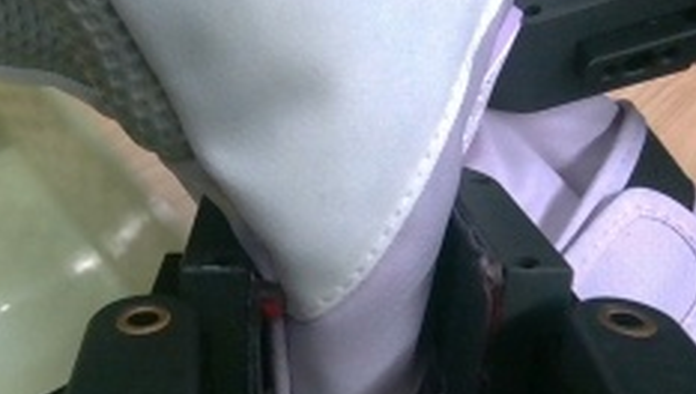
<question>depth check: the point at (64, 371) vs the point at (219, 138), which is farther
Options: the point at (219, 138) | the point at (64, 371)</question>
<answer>the point at (64, 371)</answer>
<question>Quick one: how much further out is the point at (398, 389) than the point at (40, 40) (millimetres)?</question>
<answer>24 millimetres</answer>
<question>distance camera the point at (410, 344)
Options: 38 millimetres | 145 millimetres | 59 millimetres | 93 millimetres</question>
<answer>93 millimetres</answer>
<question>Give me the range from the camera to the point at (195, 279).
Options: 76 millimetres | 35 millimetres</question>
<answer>76 millimetres</answer>
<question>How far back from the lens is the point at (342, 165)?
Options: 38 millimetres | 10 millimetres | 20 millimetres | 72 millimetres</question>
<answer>72 millimetres</answer>
